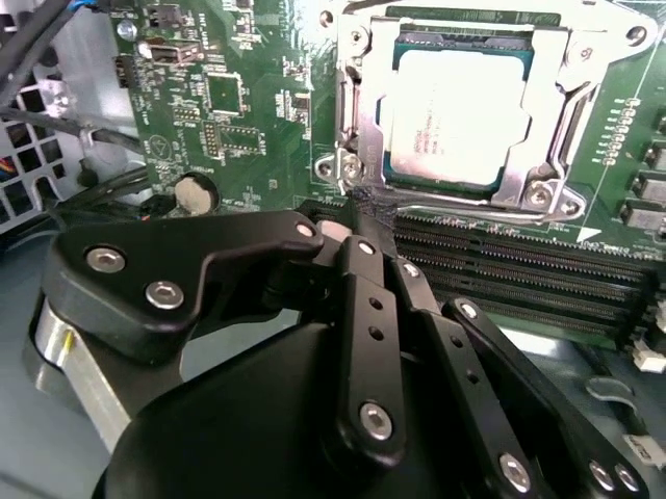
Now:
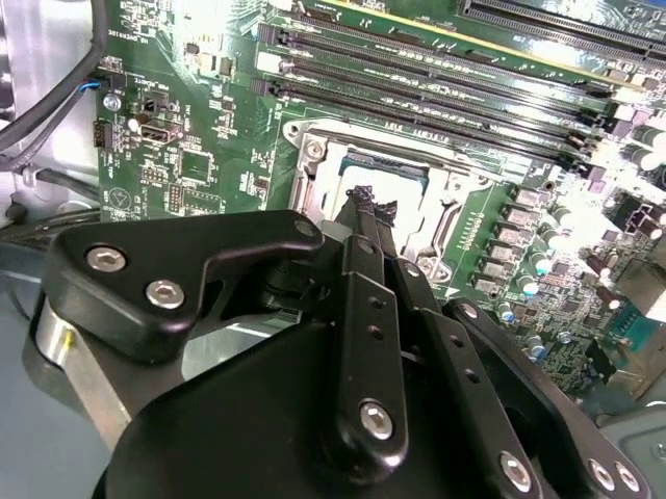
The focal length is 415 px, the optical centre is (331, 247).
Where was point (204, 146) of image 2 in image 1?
[228, 64]
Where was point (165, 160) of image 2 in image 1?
[193, 92]
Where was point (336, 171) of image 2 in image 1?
[389, 63]
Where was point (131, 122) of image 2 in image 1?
[142, 46]
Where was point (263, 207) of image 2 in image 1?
[308, 135]
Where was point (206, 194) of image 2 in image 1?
[242, 129]
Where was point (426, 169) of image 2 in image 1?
[528, 37]
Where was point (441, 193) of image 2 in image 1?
[558, 73]
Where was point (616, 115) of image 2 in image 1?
out of view
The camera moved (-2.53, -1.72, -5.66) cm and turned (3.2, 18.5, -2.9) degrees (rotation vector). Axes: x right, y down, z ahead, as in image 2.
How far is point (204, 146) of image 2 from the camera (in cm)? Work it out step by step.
Match in image 1: (228, 64)
Lens distortion: small
With the camera's turn undone = (228, 64) rotated by (-3.2, -18.5, 2.9) degrees = (83, 58)
Shift in x = 83 − 204 = -121 px
Pixels from centre = 83 − 331 = -248 px
Depth = (focal length × move right − pixels from centre × move ahead) ÷ shift = (415 × (-2.53) − (-248) × (-5.66)) ÷ (-121) = (-1049.95 − 1403.68) ÷ (-121) = -2453.63 ÷ (-121) = 20.3 cm
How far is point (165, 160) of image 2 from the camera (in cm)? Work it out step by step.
Match in image 1: (193, 92)
Lens distortion: small
With the camera's turn undone = (193, 92) rotated by (-3.2, -18.5, 2.9) degrees = (35, 81)
Shift in x = 35 − 165 = -130 px
Pixels from centre = 35 − 331 = -296 px
Depth = (focal length × move right − pixels from centre × move ahead) ÷ shift = (415 × (-2.53) − (-296) × (-5.66)) ÷ (-130) = (-1049.95 − 1675.36) ÷ (-130) = -2725.31 ÷ (-130) = 21.0 cm
